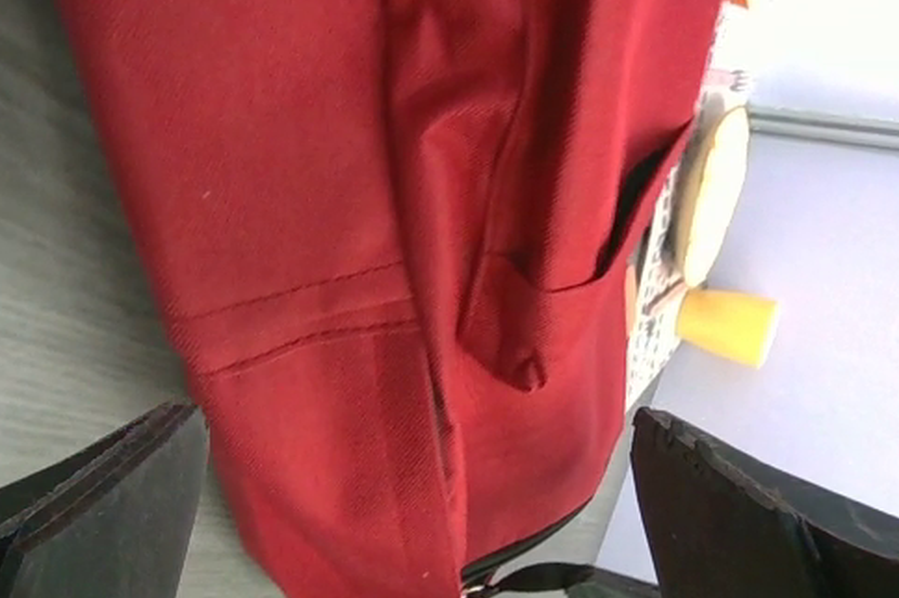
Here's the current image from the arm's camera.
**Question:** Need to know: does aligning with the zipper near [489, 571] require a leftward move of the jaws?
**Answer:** Nope

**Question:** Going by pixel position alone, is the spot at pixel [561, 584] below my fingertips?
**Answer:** Yep

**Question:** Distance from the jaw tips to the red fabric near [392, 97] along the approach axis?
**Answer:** Approximately 0.080 meters

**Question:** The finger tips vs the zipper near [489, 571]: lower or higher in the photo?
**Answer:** Higher

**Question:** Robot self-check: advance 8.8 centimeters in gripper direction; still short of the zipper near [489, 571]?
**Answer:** Nope

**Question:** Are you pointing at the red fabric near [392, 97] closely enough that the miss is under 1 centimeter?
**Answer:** Nope

